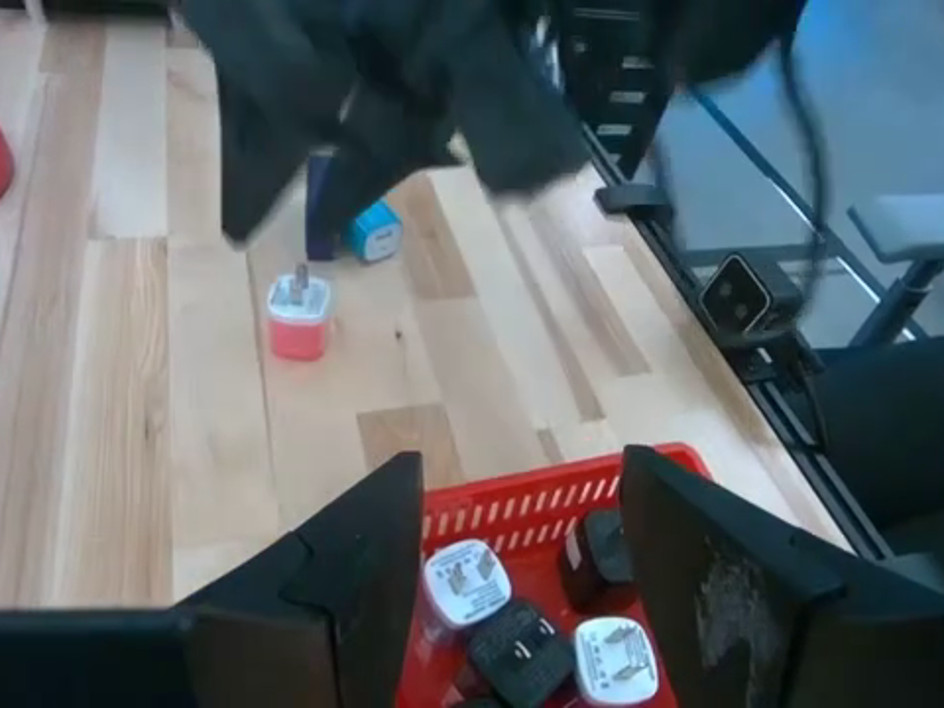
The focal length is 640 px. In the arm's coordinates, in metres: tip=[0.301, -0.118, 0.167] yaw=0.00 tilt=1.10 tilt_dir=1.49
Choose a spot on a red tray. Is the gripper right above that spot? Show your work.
Red tray: at (516, 512)
Where the gripper would land: below the picture
Gap right in the picture ≈ 0.031 m
Gap up in the picture ≈ 0.072 m
Picture right, in the arm's axes = (cos(yaw), sin(yaw)) = (cos(0.00), sin(0.00)) = (1.000, 0.000)
Picture up, in the arm's axes = (-sin(yaw), cos(yaw)) = (0.000, 1.000)
Move = gap right · picture right + gap up · picture up = 0.031 · (1.000, 0.000) + 0.072 · (0.000, 1.000) = (0.031, 0.072) m
New position = tip + move = (0.301, -0.118) + (0.031, 0.072) = (0.332, -0.046) m
Length of the move = √(0.031² + 0.072²) = 0.078 m
Lined up (within 0.02 m)? 0.078 ≥ 0.02, so no
